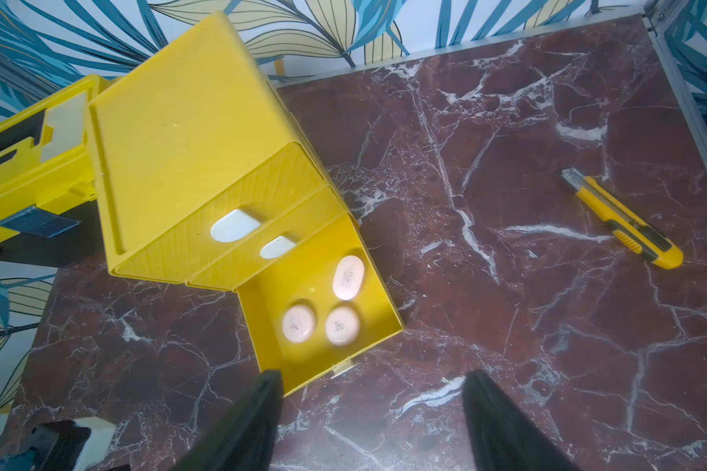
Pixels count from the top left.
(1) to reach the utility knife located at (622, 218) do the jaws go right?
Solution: Yes
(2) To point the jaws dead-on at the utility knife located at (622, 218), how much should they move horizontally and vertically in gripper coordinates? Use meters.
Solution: It's 0.319m to the right and 0.048m down in the gripper's frame.
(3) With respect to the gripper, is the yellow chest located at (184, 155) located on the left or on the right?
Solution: Left, that's it.
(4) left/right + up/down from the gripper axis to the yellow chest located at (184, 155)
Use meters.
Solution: Aligning the claw with the yellow chest located at (184, 155) in the end effector's frame takes 0.173m to the left and 0.038m up.
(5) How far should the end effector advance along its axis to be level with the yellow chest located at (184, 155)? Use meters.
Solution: It's 0.182m.
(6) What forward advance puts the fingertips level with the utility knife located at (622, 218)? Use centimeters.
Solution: 24.8cm or so.
